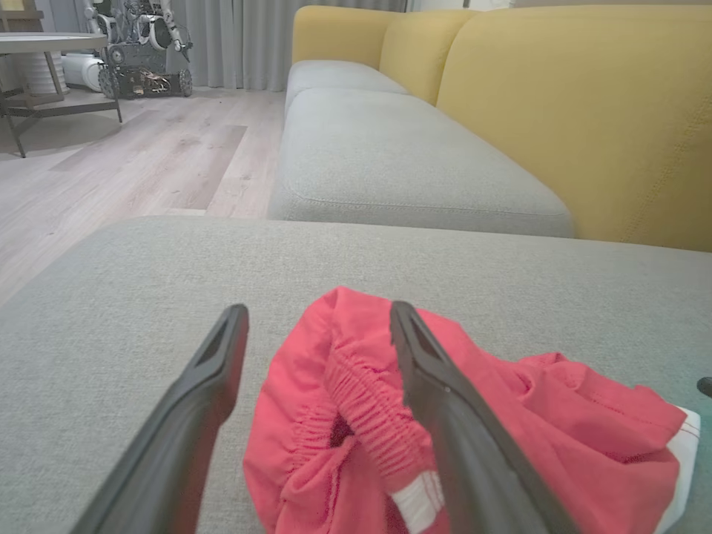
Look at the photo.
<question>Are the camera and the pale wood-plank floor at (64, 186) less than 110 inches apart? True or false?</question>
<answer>True.</answer>
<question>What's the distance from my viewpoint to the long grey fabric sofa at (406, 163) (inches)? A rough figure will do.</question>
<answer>Relative to the camera, the long grey fabric sofa at (406, 163) sits at a depth of 29 inches.</answer>
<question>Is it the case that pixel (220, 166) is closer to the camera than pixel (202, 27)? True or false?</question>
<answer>True.</answer>
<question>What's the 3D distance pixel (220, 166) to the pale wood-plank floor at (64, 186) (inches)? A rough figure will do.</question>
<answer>In the real scene, pixel (220, 166) and the pale wood-plank floor at (64, 186) are separated by 25 inches, point to point.</answer>
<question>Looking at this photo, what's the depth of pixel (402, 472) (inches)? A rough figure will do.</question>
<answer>In camera coordinates, pixel (402, 472) has a depth of 5 inches.</answer>
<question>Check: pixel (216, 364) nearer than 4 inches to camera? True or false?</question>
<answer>True.</answer>
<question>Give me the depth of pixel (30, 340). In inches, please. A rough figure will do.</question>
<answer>The distance from the camera to pixel (30, 340) comes out to 10 inches.</answer>
